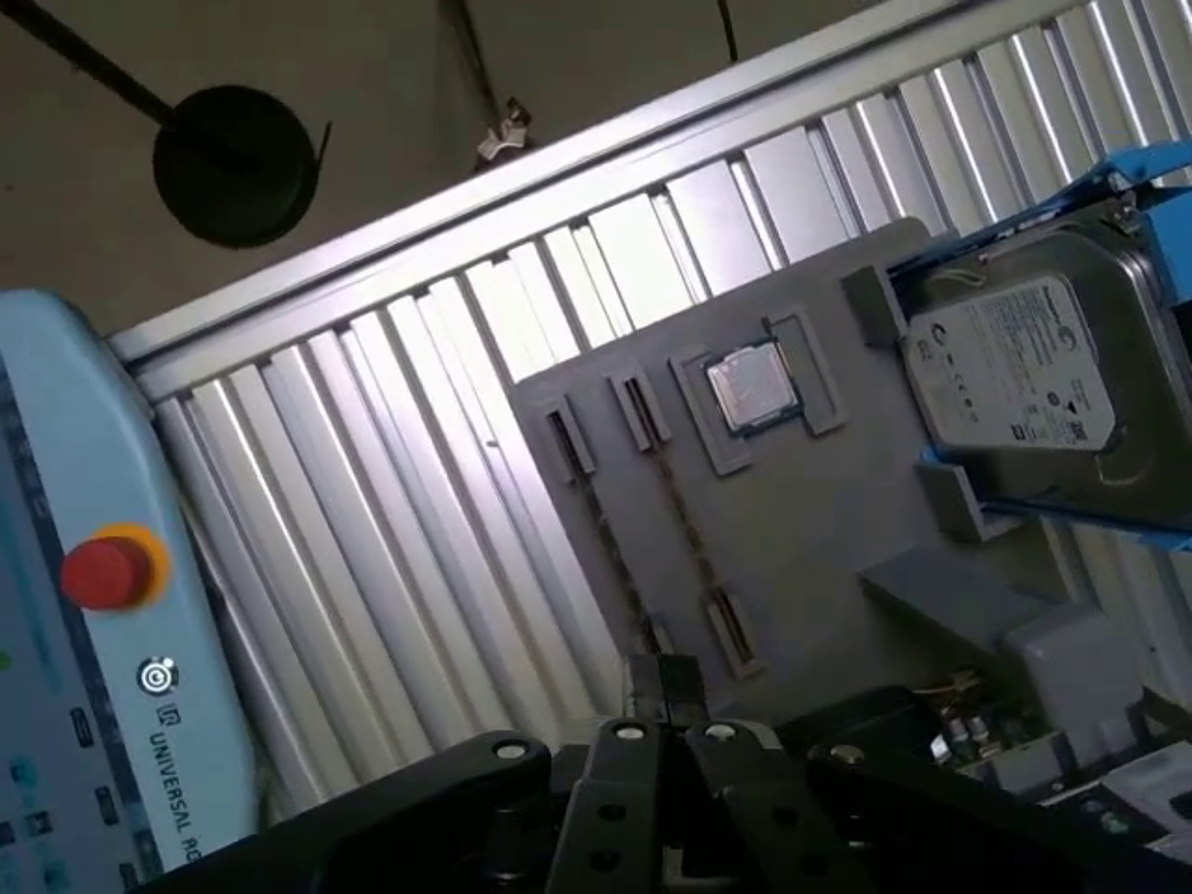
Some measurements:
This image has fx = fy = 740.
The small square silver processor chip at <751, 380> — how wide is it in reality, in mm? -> Approximately 33mm
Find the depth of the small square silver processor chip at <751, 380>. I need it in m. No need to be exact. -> Approximately 0.33m
